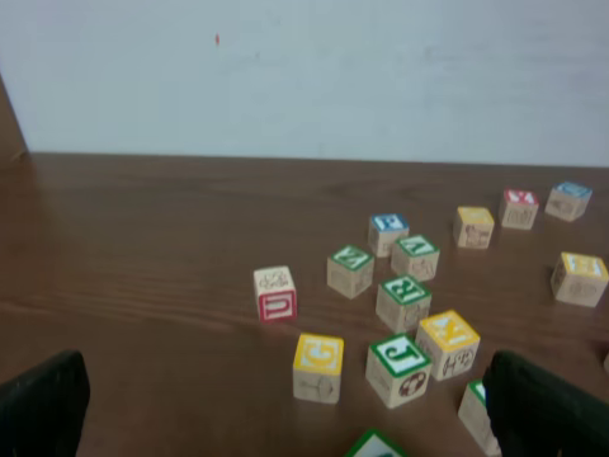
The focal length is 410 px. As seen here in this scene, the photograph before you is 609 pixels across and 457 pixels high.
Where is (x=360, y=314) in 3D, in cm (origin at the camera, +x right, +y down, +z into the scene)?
(4.6, 7.0, 34.0)

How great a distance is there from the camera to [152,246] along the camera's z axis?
0.422 meters

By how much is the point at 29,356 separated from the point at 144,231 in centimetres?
17.8

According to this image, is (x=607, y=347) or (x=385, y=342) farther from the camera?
(x=607, y=347)

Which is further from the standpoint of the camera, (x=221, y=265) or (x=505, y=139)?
(x=505, y=139)

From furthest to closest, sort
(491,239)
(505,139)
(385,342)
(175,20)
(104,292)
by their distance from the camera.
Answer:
(505,139) > (175,20) > (491,239) > (104,292) > (385,342)

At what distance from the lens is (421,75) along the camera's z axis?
1.781 ft

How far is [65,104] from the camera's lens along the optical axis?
1.996 feet

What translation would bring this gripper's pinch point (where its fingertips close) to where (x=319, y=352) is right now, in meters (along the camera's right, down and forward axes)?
(0.015, 0.046, 0.173)

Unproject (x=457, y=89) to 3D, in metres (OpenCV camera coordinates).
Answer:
(0.199, -0.181, 0.548)

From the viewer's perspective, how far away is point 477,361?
0.299m

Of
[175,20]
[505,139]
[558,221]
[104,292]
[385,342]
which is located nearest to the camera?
[385,342]

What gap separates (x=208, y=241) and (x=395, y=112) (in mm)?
316

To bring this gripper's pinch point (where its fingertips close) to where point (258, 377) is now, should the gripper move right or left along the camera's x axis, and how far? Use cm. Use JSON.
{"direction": "left", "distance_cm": 2.7}

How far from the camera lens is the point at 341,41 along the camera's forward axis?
52.9 cm

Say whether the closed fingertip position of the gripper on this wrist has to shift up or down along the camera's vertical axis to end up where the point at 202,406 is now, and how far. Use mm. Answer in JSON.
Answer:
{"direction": "down", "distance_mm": 83}

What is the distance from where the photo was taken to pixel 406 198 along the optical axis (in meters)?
0.507

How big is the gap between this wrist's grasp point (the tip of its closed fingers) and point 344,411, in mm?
192

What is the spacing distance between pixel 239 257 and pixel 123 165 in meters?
0.310

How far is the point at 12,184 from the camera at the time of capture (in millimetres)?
553

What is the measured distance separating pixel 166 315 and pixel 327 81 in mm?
376

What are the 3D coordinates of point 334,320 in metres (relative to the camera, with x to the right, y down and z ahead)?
(0.024, 0.074, 0.335)

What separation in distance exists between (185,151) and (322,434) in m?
0.490

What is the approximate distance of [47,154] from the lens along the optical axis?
64.9 centimetres

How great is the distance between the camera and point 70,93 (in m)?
0.599

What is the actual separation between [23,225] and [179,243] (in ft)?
0.653
